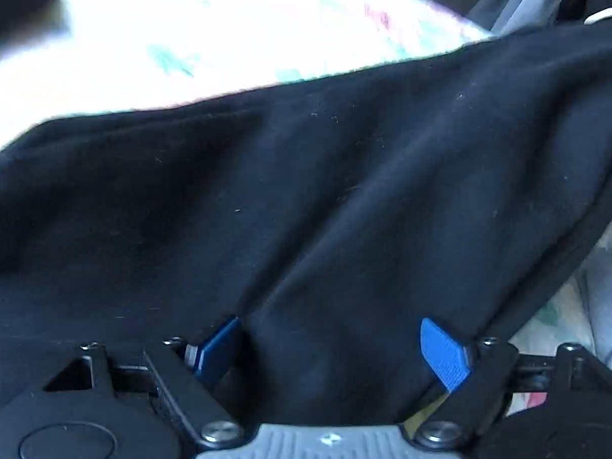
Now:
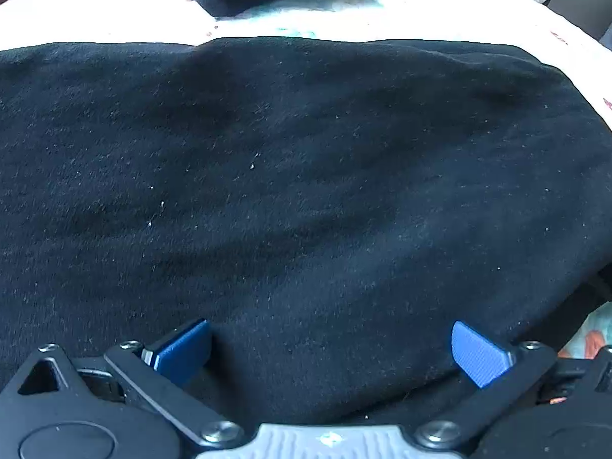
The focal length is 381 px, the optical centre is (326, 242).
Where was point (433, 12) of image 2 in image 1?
[151, 18]
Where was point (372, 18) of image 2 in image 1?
[37, 61]
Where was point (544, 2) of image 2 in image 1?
out of view
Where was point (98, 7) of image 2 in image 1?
out of view
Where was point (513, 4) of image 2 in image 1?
out of view
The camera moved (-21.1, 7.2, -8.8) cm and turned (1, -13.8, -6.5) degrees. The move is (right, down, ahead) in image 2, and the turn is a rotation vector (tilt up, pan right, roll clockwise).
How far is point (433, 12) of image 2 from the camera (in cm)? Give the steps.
In image 1: (151, 18)
Lens distortion: too large to triangulate
Depth by eye ~ 41.8 cm
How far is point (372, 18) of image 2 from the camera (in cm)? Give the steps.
In image 1: (37, 61)
Lens distortion: too large to triangulate
Depth by eye ~ 35.6 cm
